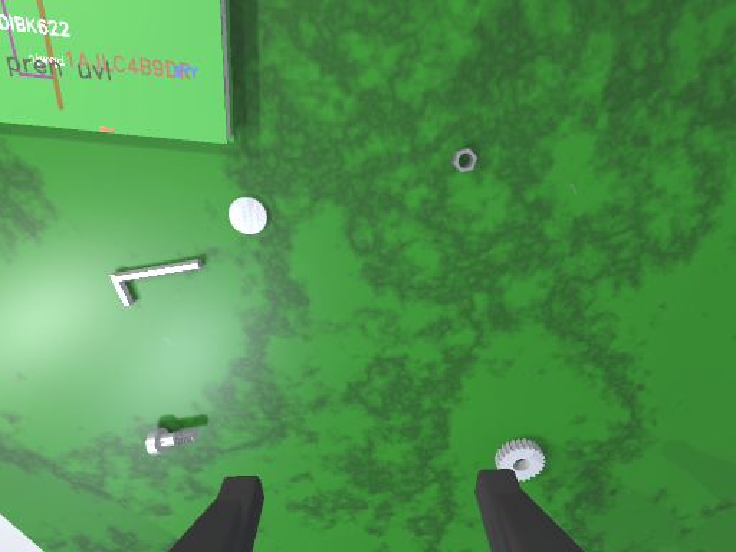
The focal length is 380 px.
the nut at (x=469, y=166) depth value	18.1 centimeters
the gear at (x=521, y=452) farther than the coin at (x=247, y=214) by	6.0 centimeters
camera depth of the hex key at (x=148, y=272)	19.9 centimeters
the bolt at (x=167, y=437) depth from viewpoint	23.8 centimeters
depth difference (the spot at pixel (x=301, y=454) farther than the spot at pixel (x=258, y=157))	7.6 centimeters
